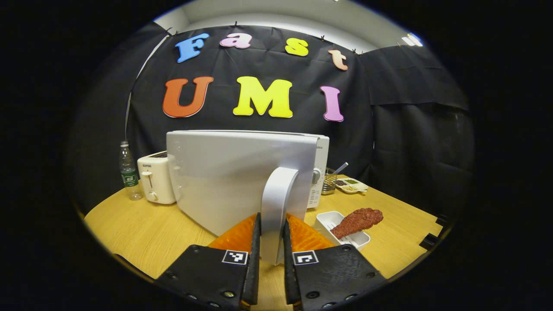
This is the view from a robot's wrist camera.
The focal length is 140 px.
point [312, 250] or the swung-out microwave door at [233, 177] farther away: The swung-out microwave door at [233, 177].
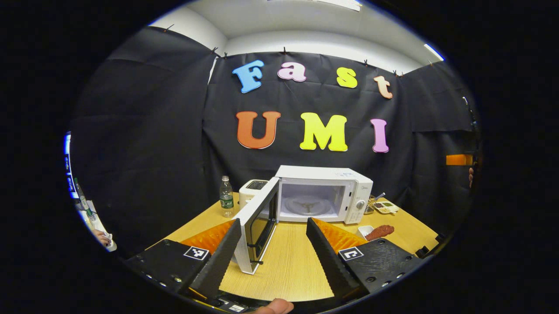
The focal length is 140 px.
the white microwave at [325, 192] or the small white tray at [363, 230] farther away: The white microwave.
